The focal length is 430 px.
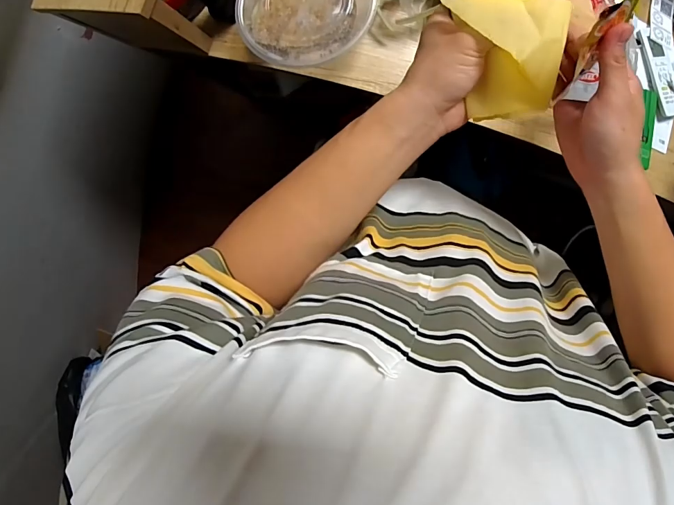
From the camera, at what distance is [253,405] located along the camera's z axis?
0.197 m

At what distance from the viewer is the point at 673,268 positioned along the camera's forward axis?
0.266 m

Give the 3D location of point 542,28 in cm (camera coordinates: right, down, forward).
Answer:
(13.5, -15.8, 24.1)

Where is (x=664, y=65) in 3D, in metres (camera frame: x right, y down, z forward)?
(0.513, -0.316, 0.491)

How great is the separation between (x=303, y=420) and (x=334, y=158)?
0.206m

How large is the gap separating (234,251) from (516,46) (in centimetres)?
26.8

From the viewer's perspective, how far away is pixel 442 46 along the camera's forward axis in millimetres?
279

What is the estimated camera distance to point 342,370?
0.695ft

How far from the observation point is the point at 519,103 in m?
0.272

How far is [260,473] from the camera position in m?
0.168

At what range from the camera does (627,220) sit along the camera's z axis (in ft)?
0.871

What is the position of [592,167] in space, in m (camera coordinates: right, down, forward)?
(0.181, -0.063, 0.263)

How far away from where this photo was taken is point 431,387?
20.4 centimetres

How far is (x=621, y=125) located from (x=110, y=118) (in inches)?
56.68

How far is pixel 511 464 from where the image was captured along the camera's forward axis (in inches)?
6.44
